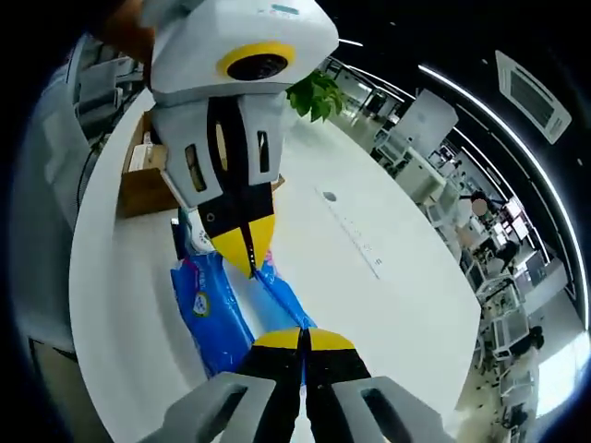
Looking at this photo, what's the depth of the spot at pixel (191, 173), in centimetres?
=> About 9 cm.
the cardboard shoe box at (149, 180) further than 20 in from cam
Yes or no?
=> No.
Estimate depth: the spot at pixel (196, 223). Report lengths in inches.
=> About 8 in.
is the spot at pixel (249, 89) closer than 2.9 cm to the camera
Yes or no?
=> No.
